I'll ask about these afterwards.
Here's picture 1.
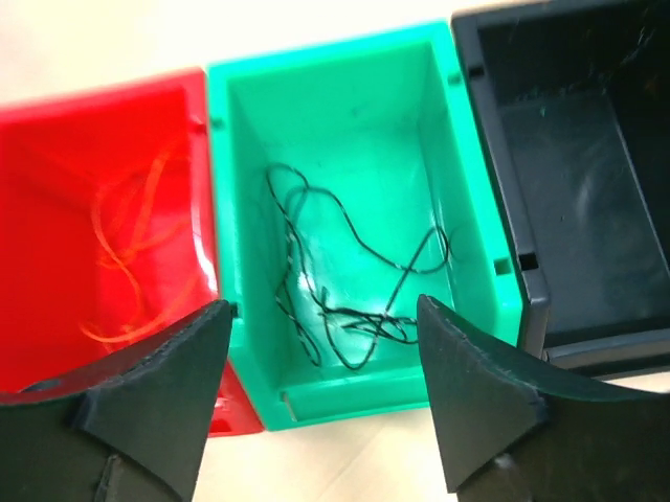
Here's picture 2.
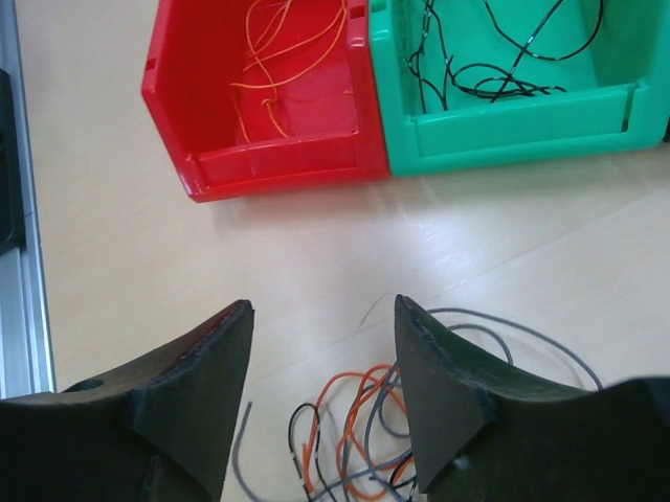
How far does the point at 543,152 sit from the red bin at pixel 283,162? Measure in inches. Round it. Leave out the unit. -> 5
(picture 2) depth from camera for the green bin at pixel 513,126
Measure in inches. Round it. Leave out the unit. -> 7
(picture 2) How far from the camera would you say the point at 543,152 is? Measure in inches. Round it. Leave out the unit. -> 8
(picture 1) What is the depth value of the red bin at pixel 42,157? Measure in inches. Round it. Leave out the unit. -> 9
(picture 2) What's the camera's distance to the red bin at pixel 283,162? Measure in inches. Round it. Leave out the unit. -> 9
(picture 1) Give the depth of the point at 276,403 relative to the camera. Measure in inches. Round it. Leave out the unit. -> 7
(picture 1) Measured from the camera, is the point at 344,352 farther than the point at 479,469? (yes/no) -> Yes.
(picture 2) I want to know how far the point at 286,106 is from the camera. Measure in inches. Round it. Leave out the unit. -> 11
